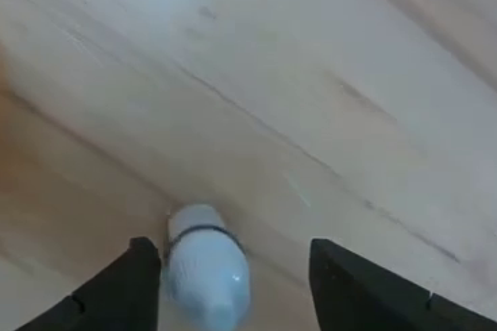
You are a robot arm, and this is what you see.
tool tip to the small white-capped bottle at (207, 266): 0.018 metres
